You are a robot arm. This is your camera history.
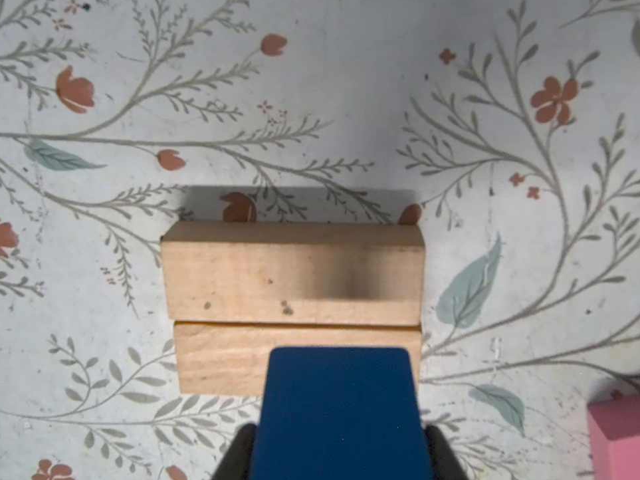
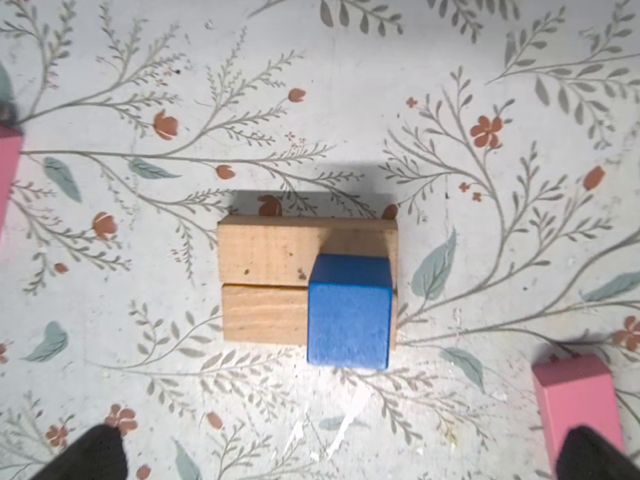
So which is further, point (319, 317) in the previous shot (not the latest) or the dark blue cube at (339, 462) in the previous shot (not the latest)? Point (319, 317) in the previous shot (not the latest) is the more distant one.
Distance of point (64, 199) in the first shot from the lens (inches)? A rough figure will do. 6 in, roughly.
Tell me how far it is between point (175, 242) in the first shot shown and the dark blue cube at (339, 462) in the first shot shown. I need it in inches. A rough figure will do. Looks like 3 in.
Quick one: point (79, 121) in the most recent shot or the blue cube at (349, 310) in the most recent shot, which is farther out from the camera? Point (79, 121) in the most recent shot is the more distant one.
